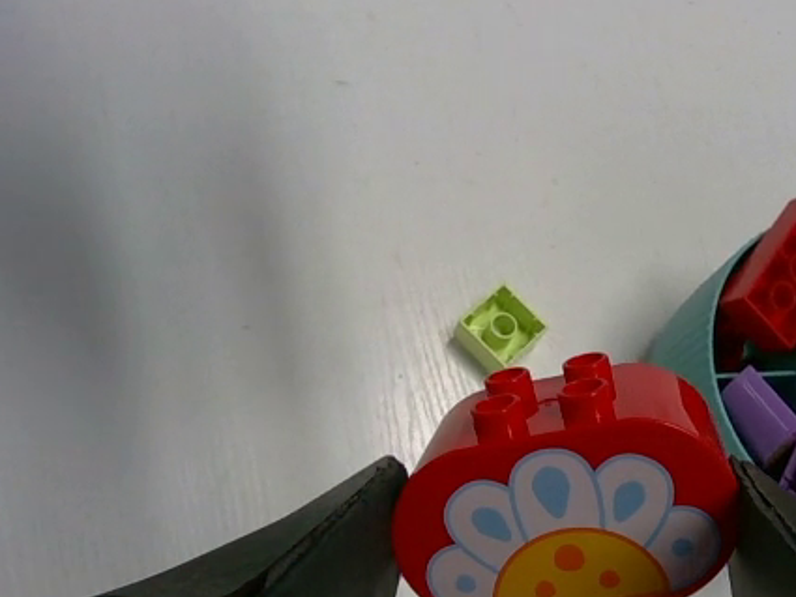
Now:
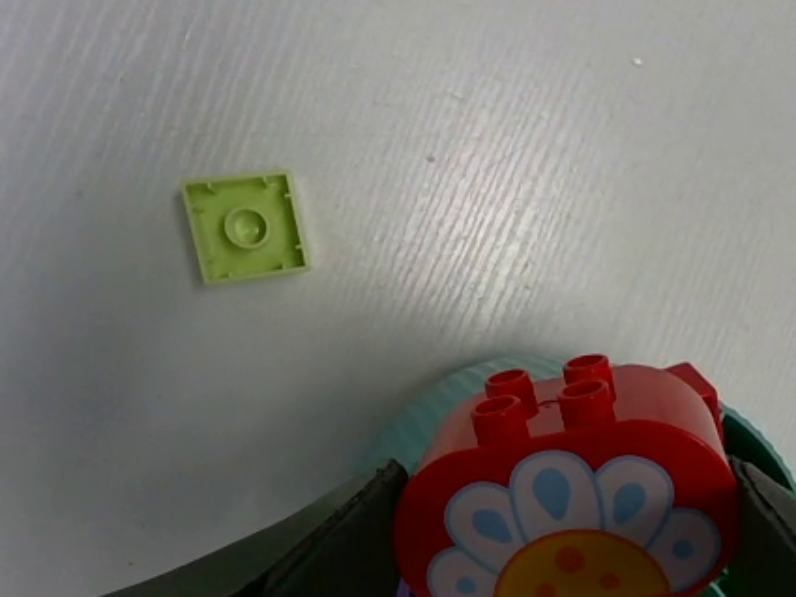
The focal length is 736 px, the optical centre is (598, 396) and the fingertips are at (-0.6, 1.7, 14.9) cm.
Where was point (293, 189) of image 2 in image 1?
[518, 293]
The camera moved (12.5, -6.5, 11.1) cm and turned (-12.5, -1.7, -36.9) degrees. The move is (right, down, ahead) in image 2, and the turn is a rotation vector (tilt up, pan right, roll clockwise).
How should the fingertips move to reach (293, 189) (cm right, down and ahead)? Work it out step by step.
Match in image 1: (518, 293)
Lens distortion: small
Corrected for the turn = (518, 293) rotated by (12.5, 1.7, 36.9) degrees = (669, 110)
Disparity in x = 669 − 293 = 376 px
Pixels from centre = 669 − 598 = 71 px
Depth = (focal length × move right − pixels from centre × move ahead) / disparity = (736 × 12.5 − 71 × 11.1) / 376 = (9200 − 788.1) / 376 = 8411.9 / 376 = 22.4 cm
Right of the camera ≈ -9.4 cm
Down from the camera ≈ -6.4 cm
From the fingertips = (right, down, depth) − fingertips = (-9.4, -6.4, 22.4) − (-0.6, 1.7, 14.9) = (-8.8, -8.1, 7.5) cm
Would the fingertips close on that exact spot? no
